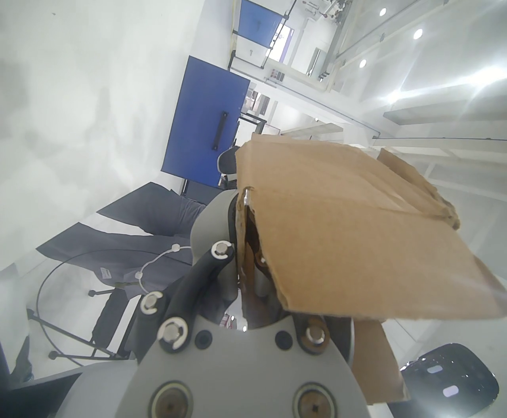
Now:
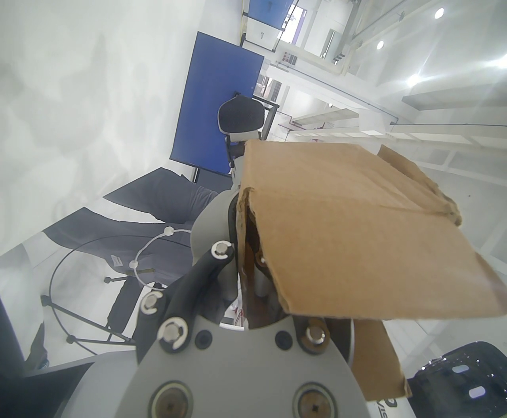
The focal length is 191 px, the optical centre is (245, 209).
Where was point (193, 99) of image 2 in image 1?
[184, 116]
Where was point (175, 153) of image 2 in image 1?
[166, 166]
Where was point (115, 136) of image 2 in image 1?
[111, 154]
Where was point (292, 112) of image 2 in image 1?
[280, 125]
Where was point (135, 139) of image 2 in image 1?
[128, 155]
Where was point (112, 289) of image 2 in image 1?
[96, 302]
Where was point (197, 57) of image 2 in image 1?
[187, 78]
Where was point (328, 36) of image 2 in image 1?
[313, 55]
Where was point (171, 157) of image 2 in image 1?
[162, 170]
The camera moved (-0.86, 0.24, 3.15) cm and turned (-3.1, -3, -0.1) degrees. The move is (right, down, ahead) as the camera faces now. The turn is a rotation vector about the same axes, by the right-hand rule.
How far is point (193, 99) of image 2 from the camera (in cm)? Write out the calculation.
Same point in image 1: (184, 116)
Lens distortion: small
Corrected for the turn = (184, 116) rotated by (3.1, 3, 0.1) degrees = (193, 104)
Parallax in y = 104 - 99 = 5 px, too small to triangulate
Depth: about 62.2 cm
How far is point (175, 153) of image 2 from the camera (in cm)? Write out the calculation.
Same point in image 1: (166, 166)
Lens distortion: small
Corrected for the turn = (166, 166) rotated by (3.1, 3, 0.1) degrees = (177, 156)
Parallax in y = 156 - 153 = 3 px, too small to triangulate
Depth: about 68.3 cm
